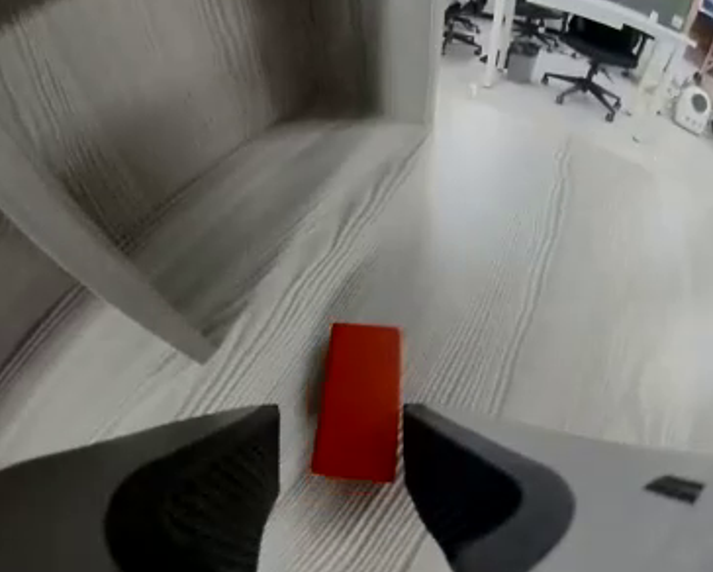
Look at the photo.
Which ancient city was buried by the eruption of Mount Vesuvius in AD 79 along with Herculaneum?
Pompeii
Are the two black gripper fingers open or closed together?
The gripper fingers are open, with a gap between them.
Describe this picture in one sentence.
A red block sits on a pale, grained surface between two black gripper fingers, with a grained panel structure on the left and office chairs and a desk in the background.
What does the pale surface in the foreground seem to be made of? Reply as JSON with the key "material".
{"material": "wood or a wood-grain finish"}
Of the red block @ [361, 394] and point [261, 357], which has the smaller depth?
the red block @ [361, 394]
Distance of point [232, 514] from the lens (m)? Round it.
0.06 m
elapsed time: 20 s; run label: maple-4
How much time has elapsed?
20 s
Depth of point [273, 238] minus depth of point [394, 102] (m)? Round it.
-0.07 m
